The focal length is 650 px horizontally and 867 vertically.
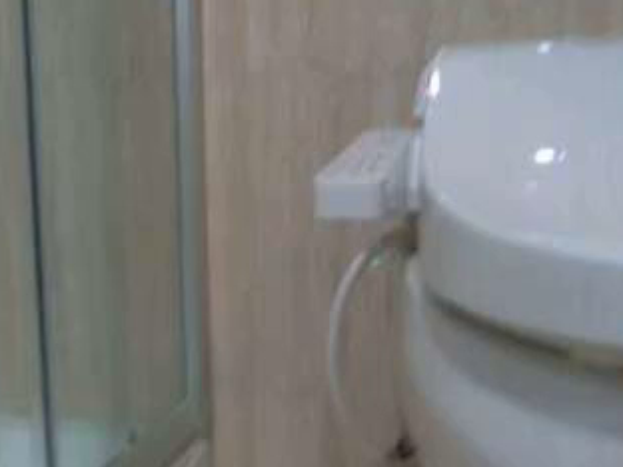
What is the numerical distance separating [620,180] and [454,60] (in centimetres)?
32.1

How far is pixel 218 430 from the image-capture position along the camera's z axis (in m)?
1.152

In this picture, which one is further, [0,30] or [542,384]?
[0,30]

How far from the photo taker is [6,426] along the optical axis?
761 mm

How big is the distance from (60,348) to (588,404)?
2.081ft

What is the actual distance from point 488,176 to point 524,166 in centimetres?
2.9

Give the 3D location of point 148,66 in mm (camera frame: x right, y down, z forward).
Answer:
(-266, -209, 1130)

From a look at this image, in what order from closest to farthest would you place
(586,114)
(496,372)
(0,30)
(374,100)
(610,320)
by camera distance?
(610,320)
(496,372)
(586,114)
(0,30)
(374,100)

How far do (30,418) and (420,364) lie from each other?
498mm

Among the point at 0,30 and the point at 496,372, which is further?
the point at 0,30

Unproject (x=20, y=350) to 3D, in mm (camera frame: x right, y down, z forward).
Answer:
(-323, 99, 755)

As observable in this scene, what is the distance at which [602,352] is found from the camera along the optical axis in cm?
32.9

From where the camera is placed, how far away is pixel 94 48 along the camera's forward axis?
1146 millimetres

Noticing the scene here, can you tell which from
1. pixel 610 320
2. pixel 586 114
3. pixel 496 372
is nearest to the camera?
pixel 610 320

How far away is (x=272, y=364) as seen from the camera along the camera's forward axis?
111.9cm

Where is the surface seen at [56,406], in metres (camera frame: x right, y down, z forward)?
(-0.295, 0.153, 0.783)

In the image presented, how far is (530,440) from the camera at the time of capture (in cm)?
37.1

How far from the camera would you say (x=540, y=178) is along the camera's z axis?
1.427 ft

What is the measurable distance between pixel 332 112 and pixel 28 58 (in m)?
0.476

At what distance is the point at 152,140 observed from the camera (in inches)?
44.72

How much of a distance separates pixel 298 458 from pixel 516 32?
63.9 cm

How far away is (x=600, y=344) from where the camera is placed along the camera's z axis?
325 mm

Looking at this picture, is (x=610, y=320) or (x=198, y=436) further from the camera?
(x=198, y=436)
